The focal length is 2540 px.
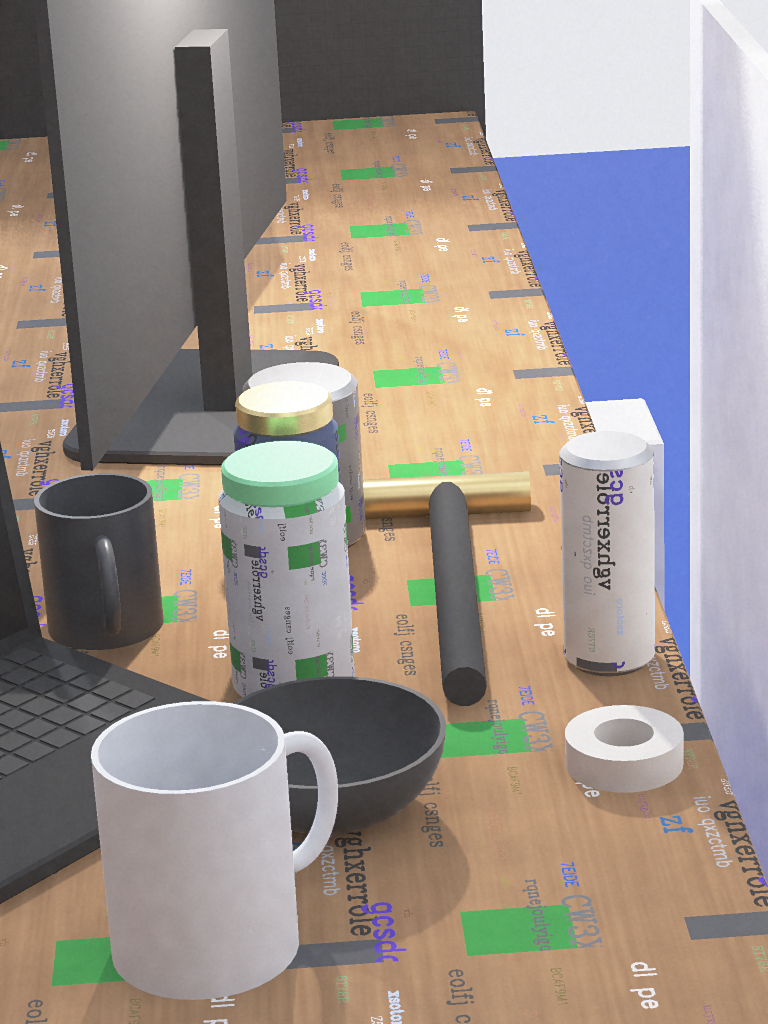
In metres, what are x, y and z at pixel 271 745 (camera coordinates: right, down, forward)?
(-0.053, 0.110, 1.200)

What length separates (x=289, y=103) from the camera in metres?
2.680

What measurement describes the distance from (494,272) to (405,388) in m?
0.288

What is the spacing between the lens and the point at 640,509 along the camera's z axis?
1.425 m

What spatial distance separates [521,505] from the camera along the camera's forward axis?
1.680 m

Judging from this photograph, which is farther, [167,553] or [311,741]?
[167,553]

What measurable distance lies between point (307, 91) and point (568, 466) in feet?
4.380

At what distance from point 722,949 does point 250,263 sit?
115.2 centimetres

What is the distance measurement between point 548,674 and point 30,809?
0.320 metres

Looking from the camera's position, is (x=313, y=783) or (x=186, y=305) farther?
(x=186, y=305)

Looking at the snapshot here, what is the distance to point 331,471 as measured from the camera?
1401 millimetres

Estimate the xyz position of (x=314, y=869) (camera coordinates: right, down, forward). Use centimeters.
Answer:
(-3.5, 18.0, 128.2)

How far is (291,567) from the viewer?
1.401 metres

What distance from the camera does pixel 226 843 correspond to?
3.776ft

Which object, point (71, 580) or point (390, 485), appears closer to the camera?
point (71, 580)

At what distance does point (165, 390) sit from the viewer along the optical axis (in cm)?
191.3

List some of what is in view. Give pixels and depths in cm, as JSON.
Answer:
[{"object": "can", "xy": [608, 552], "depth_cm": 142.9}]

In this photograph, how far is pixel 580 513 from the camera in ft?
4.678
